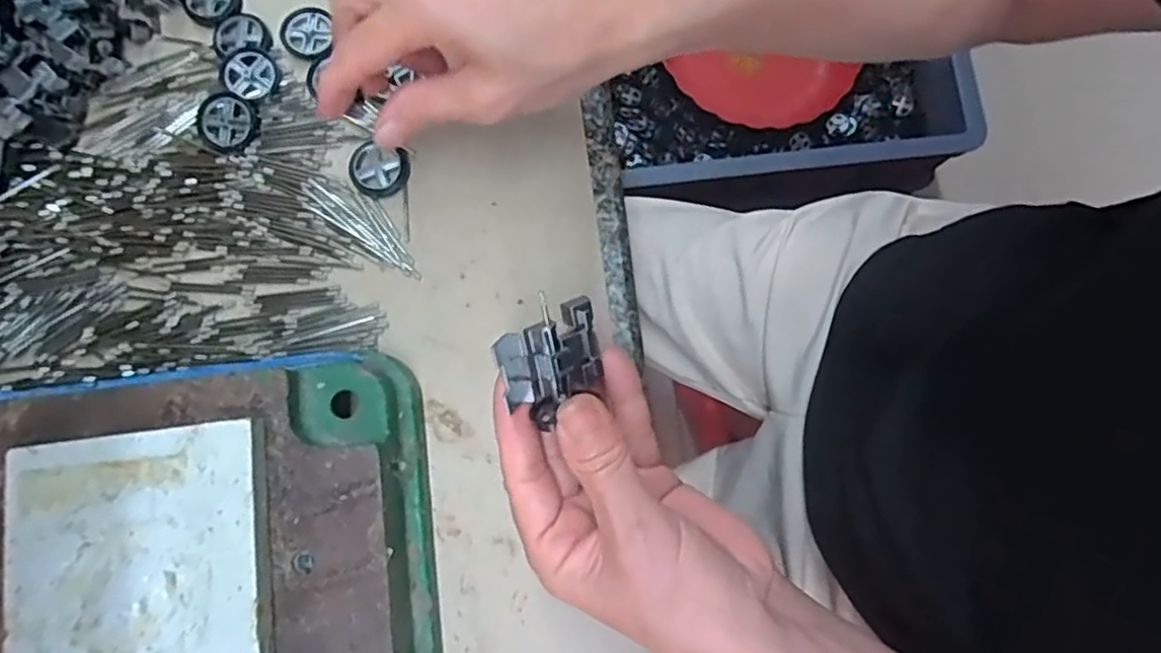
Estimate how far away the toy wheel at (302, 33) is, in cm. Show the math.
Edges: (306, 6), (305, 60)
True size ≈ 2.7 cm
Apparent size = √((306 − 305)² + (60 − 6)²) = 54 px
Focal length ≈ 670 px
Depth = focal length × true size / apparent size = 670 × 2.7 / 54 = 33.5 cm
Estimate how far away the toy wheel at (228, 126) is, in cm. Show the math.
Edges: (195, 123), (260, 123)
True size ≈ 3.1 cm
Apparent size = 260 − 195 = 65 px
Depth = focal length × true size / apparent size = 670 × 3.1 / 65 = 32.0 cm
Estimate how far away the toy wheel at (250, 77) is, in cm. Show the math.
Edges: (219, 75), (281, 75)
True size ≈ 3.1 cm
Apparent size = 281 − 219 = 62 px
Depth = focal length × true size / apparent size = 670 × 3.1 / 62 = 33.5 cm
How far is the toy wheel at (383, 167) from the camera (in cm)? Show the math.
Edges: (348, 170), (410, 170)
True size ≈ 3.0 cm
Apparent size = 410 − 348 = 62 px
Depth = focal length × true size / apparent size = 670 × 3.0 / 62 = 32.4 cm
